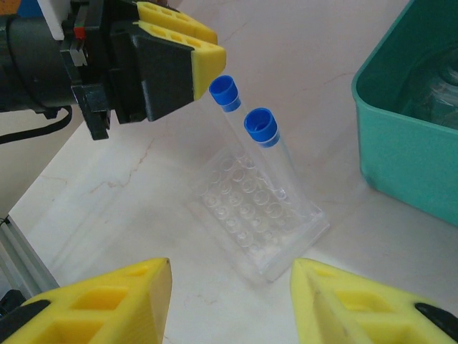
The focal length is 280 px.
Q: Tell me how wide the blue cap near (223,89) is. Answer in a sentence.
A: My estimate is 1.5 cm.
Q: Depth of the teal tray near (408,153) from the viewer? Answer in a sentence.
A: The camera is 17.6 cm from the teal tray near (408,153).
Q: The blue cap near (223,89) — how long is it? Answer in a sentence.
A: It's about 2.2 cm long.
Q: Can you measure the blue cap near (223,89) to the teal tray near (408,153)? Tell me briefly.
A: Close to 12.3 cm.
